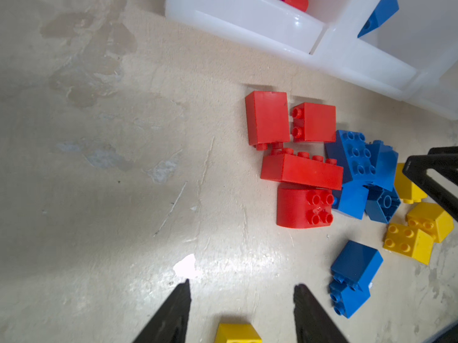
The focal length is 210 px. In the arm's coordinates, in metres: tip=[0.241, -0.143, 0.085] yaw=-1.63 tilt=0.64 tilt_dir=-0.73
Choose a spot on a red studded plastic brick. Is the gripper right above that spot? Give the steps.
Red studded plastic brick: pixel (266, 105)
Spot straight below the gripper: (201, 250)
Error right in the image ~ 0.048 m
Error up in the image ~ 0.107 m
Image right, in the arm's axes = (cos(yaw), sin(yaw)) = (cos(-1.63), sin(-1.63)) = (-0.059, -0.998)
Image up, in the arm's axes = (-sin(yaw), cos(yaw)) = (0.998, -0.059)
Move = error right * image right + error up * image up = 0.048 * (-0.059, -0.998) + 0.107 * (0.998, -0.059) = (0.104, -0.054) m
New position = tip + move = (0.241, -0.143) + (0.104, -0.054) = (0.345, -0.197) m
Length of the move = sqrt(0.104**2 + (-0.054)**2) = 0.117 m
Lined up (within 0.02 m)? 0.117 >= 0.02, so no
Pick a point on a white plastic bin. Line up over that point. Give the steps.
White plastic bin: pixel (445, 53)
Spot straight below the gripper: (201, 250)
Error right in the image ~ 0.204 m
Error up in the image ~ 0.158 m
Image right, in the arm's axes = (cos(yaw), sin(yaw)) = (cos(-1.63), sin(-1.63)) = (-0.059, -0.998)
Image up, in the arm's axes = (-sin(yaw), cos(yaw)) = (0.998, -0.059)
Move = error right * image right + error up * image up = 0.204 * (-0.059, -0.998) + 0.158 * (0.998, -0.059) = (0.146, -0.213) m
New position = tip + move = (0.241, -0.143) + (0.146, -0.213) = (0.387, -0.356) m
Length of the move = sqrt(0.146**2 + (-0.213)**2) = 0.258 m
Lined up already (within 0.02 m)? 0.258 >= 0.02, so no
